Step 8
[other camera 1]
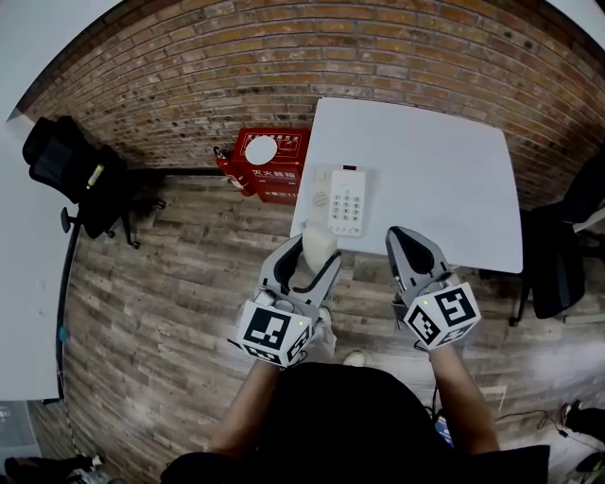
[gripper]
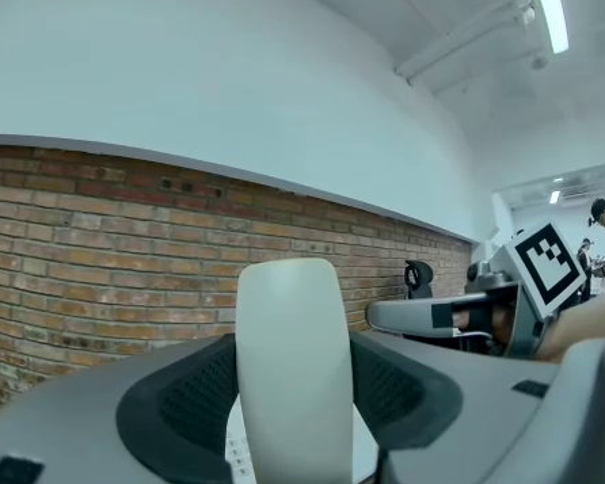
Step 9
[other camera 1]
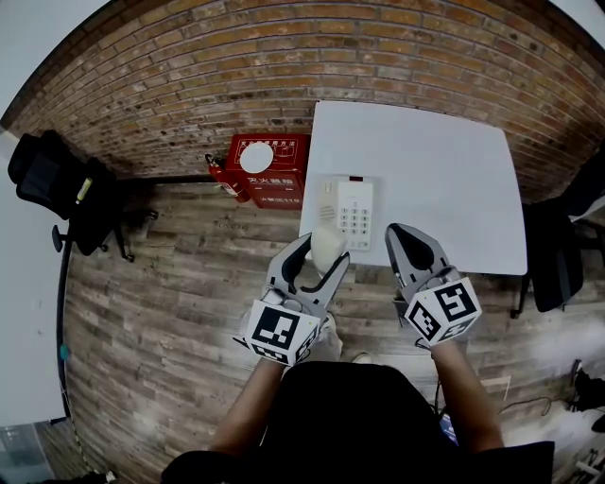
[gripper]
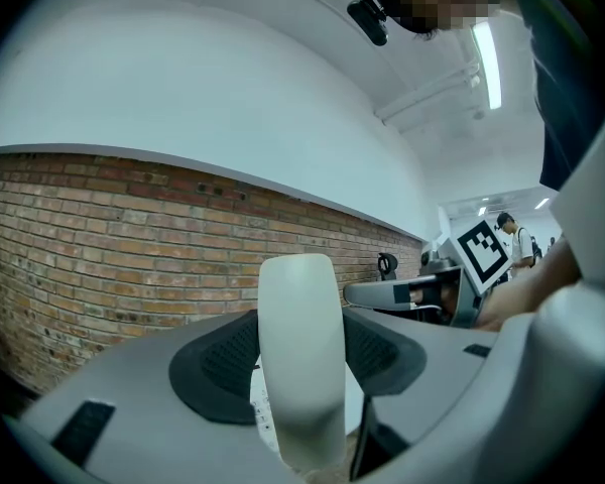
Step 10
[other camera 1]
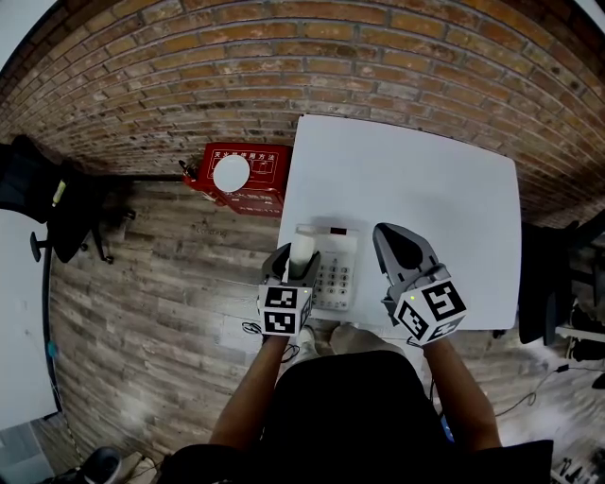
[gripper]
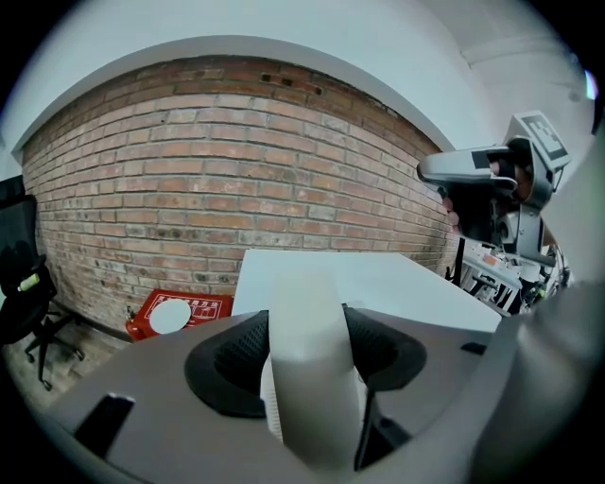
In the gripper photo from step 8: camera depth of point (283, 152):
739 mm
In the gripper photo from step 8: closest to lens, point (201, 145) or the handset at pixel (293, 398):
the handset at pixel (293, 398)
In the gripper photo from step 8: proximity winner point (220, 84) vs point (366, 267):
point (220, 84)
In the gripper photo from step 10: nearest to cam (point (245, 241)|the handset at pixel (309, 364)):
the handset at pixel (309, 364)
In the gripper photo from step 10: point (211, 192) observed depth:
407 mm
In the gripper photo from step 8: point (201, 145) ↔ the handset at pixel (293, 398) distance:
700 mm
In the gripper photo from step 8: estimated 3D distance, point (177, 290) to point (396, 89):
1985 mm
